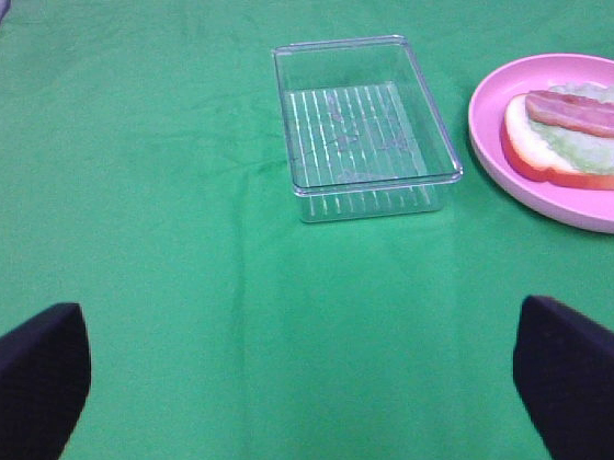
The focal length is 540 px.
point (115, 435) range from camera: 0.35 m
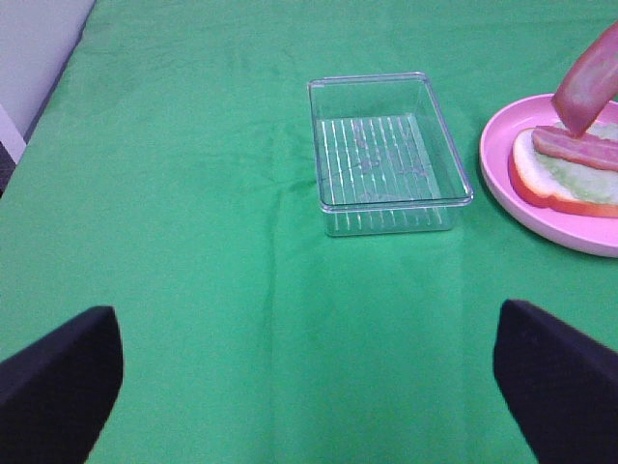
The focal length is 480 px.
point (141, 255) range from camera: 0.44 m
